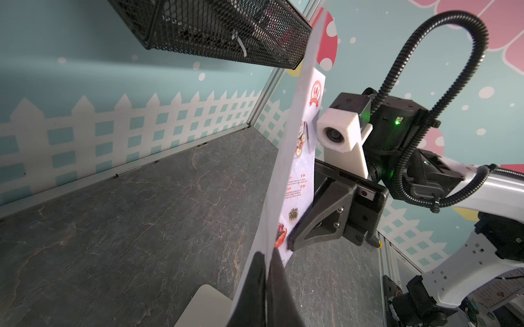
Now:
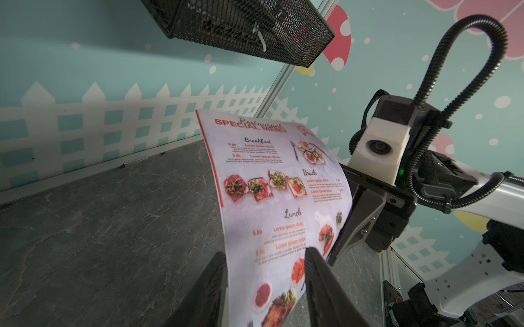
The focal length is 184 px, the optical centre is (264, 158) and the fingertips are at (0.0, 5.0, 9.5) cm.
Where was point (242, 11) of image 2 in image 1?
[219, 20]
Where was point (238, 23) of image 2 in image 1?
[216, 31]
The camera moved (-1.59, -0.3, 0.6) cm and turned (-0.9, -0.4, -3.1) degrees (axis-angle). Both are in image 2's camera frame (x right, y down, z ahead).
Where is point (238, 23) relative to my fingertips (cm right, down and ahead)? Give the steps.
Match in image 1: (216, 31)
Lens distortion: small
Corrected for the turn = (216, 31) rotated by (0.9, 0.4, 3.1) degrees = (224, 24)
Parallax in x = 224 − 238 = -14 px
Pixels from centre = 224 − 264 = -40 px
Depth = (focal length × move right − pixels from centre × move ahead) / parallax = (184 × (-1.59) − (-40) × 0.6) / (-14) = (-292.56 − (-24)) / (-14) = -268.56 / (-14) = 19.2 cm
Right of the camera ≈ -2.7 cm
Down from the camera ≈ -13.3 cm
From the fingertips = (right, down, depth) − fingertips = (-2.7, -13.3, 19.2) − (0.0, 5.0, 9.5) = (-2.7, -18.3, 9.7) cm
Between the fingers? no
